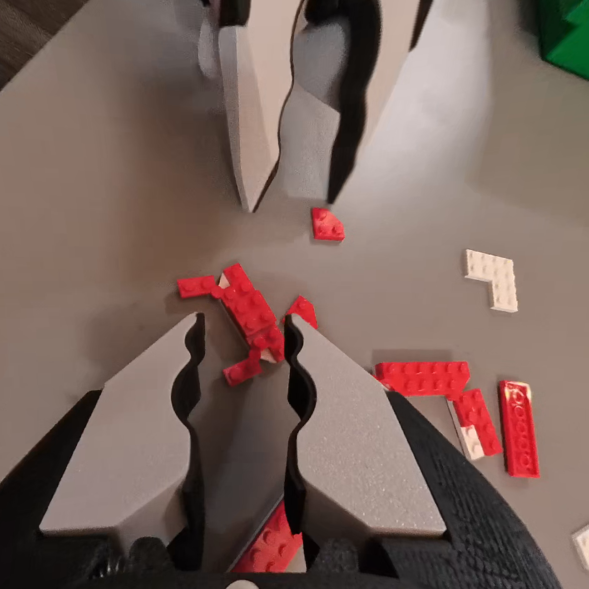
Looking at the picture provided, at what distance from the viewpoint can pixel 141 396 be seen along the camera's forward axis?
0.279 ft

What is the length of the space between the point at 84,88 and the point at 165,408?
171 millimetres

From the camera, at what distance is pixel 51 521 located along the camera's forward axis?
0.175 ft

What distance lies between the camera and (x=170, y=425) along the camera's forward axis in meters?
0.08

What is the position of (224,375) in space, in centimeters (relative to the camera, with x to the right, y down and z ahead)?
(-3.2, 3.7, 15.3)

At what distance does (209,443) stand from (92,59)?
0.626ft

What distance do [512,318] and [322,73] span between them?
0.17m

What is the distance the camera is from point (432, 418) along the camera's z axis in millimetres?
186

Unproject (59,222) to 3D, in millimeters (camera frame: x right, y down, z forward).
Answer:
(-101, -29, 150)

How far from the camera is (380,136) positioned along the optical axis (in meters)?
0.24

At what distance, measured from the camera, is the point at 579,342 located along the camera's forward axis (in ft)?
0.80

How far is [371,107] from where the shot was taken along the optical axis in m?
0.18

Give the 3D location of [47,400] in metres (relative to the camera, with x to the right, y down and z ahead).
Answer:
(-0.095, 0.041, 0.123)

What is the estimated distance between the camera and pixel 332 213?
204mm

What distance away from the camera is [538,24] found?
1.140ft
